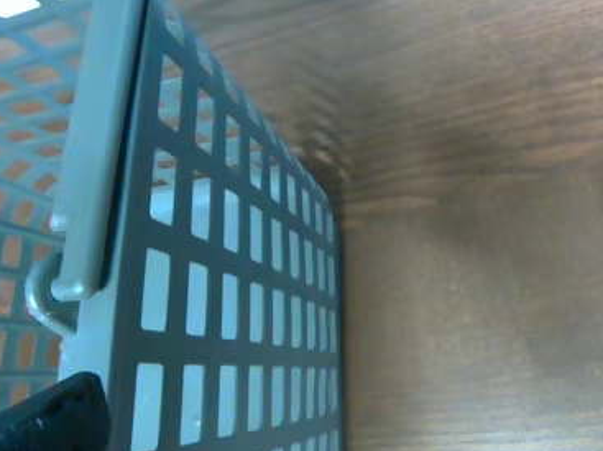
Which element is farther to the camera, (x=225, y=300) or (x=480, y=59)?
(x=480, y=59)

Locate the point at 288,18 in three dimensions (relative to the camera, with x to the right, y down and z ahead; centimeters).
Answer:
(-1.1, -19.2, 49.6)

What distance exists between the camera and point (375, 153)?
1.375 feet

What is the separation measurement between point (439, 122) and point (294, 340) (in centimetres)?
21.6

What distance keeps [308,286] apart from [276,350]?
60 mm

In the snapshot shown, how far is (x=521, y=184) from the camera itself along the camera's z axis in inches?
14.24

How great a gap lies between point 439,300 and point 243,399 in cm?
19.0

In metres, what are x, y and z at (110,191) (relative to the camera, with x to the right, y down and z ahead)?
(-0.047, -0.009, 0.140)

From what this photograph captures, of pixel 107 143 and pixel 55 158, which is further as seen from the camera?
pixel 55 158

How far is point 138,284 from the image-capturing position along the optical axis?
0.531 feet

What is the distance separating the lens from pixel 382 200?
406 millimetres

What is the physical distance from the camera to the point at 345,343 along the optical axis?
1.279 feet

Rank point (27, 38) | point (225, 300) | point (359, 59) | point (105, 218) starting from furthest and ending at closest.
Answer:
point (359, 59)
point (27, 38)
point (225, 300)
point (105, 218)

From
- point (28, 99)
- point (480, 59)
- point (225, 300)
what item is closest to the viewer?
point (225, 300)

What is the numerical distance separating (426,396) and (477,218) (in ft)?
0.420

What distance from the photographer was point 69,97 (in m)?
0.330

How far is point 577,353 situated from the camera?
1.049ft

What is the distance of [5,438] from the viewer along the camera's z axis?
0.077 m

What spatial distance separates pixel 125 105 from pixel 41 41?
0.168 metres

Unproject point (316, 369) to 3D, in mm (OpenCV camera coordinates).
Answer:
(9, 82, 307)

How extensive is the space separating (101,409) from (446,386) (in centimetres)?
29.3

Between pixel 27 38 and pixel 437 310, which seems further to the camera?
pixel 437 310

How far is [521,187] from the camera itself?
1.185 feet
